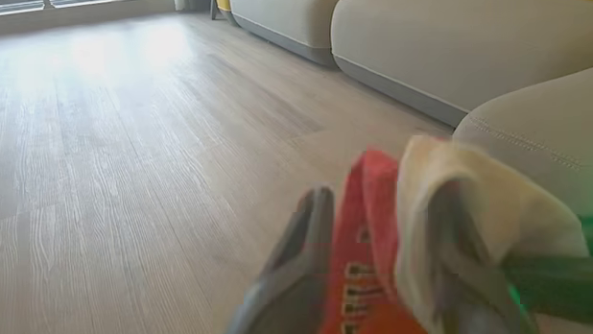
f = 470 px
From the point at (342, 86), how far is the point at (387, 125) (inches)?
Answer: About 16.9 inches apart.
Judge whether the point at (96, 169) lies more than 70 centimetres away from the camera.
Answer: yes
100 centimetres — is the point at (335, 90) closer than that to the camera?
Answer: no
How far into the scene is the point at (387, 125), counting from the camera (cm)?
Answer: The camera is 149.6 centimetres from the point at (387, 125).
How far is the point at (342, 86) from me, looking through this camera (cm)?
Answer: Somewhere near 186.8 centimetres.
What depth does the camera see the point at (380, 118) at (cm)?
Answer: 154.7 centimetres.
